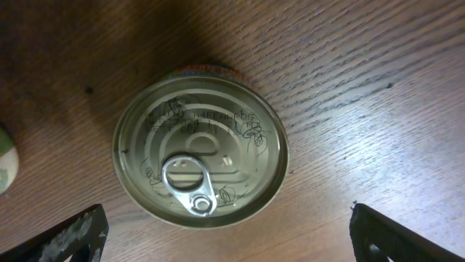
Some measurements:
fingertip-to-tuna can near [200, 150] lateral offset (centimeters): 1.3 left
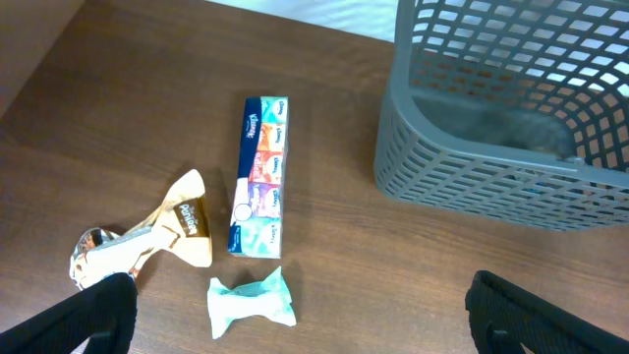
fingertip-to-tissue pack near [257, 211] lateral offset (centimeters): 8.6 left
